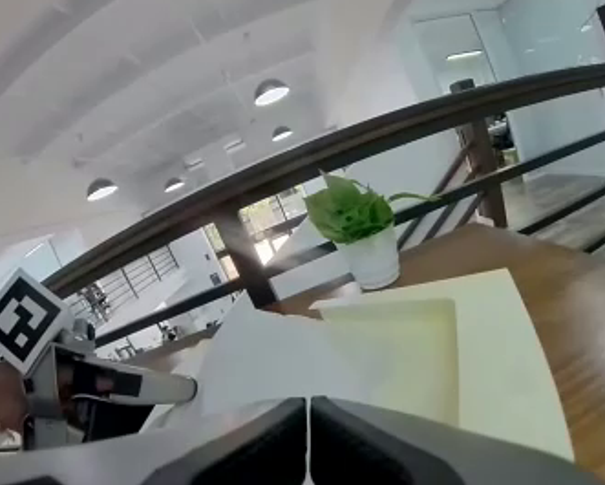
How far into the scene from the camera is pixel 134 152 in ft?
15.709

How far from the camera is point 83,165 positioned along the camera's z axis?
4470 millimetres

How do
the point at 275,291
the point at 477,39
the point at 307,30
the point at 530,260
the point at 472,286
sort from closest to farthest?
the point at 472,286 < the point at 530,260 < the point at 275,291 < the point at 477,39 < the point at 307,30

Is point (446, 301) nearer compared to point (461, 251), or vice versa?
point (446, 301)

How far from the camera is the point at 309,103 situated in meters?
5.250

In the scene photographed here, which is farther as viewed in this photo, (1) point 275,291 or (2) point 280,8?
(2) point 280,8

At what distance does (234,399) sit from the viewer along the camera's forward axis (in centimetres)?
23.1

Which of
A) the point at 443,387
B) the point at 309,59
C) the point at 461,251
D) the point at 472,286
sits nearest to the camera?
the point at 443,387

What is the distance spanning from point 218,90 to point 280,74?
1134 millimetres

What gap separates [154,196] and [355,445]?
20.784ft

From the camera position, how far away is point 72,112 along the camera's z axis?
3.317 meters

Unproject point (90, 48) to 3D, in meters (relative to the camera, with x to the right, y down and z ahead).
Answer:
(-2.545, -2.380, 2.530)

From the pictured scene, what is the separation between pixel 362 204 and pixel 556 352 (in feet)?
1.058

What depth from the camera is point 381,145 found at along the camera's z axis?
58.8 cm

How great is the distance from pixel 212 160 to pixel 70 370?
5.824m

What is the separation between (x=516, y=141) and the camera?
2.951m

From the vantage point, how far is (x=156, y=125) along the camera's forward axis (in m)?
4.666

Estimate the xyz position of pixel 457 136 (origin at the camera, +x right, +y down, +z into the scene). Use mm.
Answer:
(1290, -908, 2079)

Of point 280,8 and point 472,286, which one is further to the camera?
point 280,8

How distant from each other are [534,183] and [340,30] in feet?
10.658

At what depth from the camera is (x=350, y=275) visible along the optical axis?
56.3 centimetres

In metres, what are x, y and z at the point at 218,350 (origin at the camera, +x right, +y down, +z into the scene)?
(-0.087, 0.109, 0.264)

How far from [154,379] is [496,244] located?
52.9 centimetres
